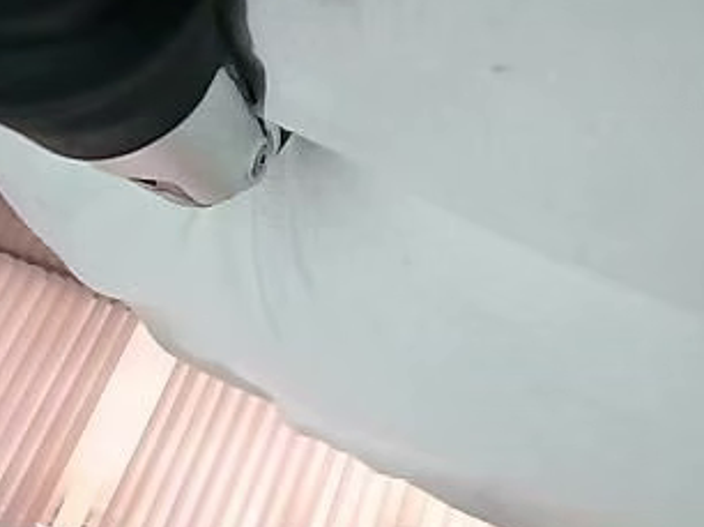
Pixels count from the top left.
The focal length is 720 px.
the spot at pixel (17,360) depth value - 1.8 m
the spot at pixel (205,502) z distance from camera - 1.8 m
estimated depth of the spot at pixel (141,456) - 1.8 m
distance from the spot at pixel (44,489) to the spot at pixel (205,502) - 0.4 m
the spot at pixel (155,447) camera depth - 1.8 m
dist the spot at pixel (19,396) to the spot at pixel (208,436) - 0.5 m
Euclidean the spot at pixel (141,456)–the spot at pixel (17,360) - 0.4 m
